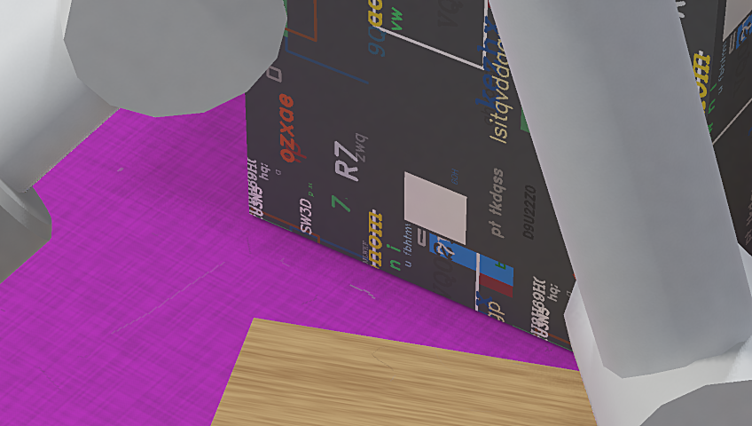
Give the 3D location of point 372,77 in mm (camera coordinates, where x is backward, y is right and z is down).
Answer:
(-1048, -1, -48)

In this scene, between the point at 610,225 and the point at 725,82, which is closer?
the point at 610,225

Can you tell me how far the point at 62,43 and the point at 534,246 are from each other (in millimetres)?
319

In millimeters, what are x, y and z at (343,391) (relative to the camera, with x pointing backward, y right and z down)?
(-1057, -12, 64)

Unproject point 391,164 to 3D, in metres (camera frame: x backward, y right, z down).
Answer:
(-1.069, 0.006, -0.018)

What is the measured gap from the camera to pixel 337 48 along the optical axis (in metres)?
1.050

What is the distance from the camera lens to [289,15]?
41.50 inches

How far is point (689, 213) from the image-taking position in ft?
2.482

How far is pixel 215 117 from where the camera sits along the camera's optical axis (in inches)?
46.39

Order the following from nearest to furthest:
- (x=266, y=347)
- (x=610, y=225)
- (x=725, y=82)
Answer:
(x=610, y=225)
(x=725, y=82)
(x=266, y=347)

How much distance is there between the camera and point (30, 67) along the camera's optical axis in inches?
30.31

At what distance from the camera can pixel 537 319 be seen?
1072 mm

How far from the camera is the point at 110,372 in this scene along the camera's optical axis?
106.6cm

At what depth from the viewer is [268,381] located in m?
1.061

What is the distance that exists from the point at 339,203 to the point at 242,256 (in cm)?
4.5

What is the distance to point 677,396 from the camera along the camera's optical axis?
2.568ft

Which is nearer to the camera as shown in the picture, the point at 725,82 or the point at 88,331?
the point at 725,82

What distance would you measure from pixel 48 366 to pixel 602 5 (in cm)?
41.7

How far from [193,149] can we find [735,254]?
1.368ft

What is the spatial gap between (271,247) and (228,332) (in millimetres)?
50

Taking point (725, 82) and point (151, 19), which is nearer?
point (151, 19)

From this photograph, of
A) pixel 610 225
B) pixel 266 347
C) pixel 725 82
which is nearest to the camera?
pixel 610 225

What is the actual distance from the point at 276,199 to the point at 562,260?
0.127 m
